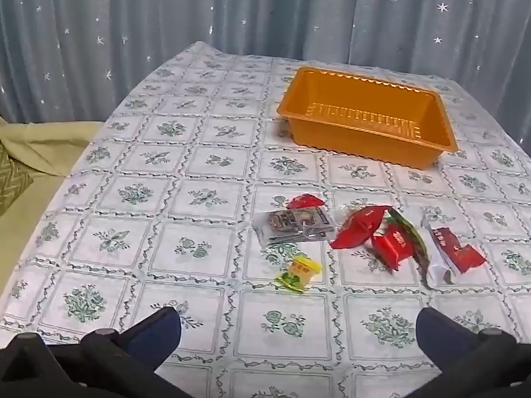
The length of the red sweet at column 357, row 230 is about 61 millimeters.
From where the picture was taken, the orange tray at column 408, row 121 is about 655 millimeters away.
The red sweet at column 357, row 230 has a width of 32 millimeters.
The range from the camera to the small yellow candy at column 303, row 269 is 362 millimeters.
In the real scene, the red sweet at column 357, row 230 and the orange tray at column 408, row 121 are separated by 369 millimeters, point to point.
